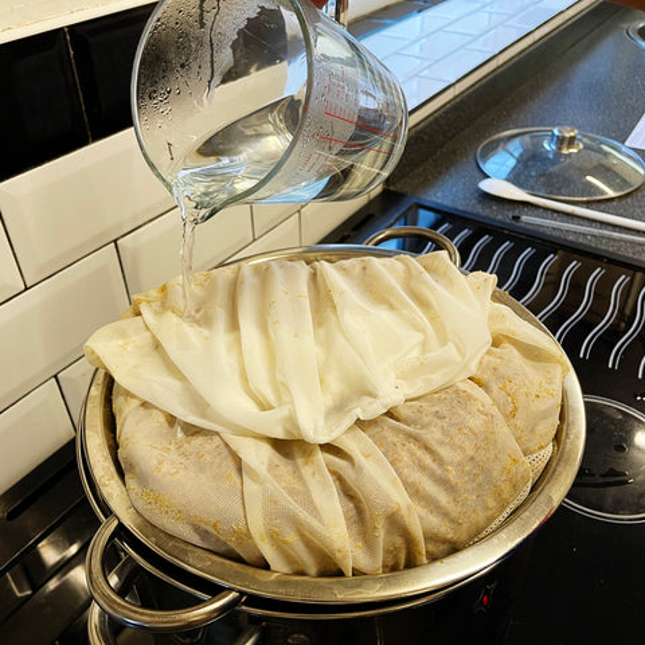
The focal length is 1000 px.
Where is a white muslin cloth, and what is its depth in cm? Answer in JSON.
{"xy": [298, 344], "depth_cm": 68.9}
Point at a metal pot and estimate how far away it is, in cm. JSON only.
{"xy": [282, 586], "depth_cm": 61.4}
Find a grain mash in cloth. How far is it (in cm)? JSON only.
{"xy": [332, 409], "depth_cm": 67.4}
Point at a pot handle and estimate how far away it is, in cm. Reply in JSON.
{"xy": [143, 613], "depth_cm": 58.3}
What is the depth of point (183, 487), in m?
0.65
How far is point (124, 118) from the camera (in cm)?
80.5
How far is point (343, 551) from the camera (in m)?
0.63
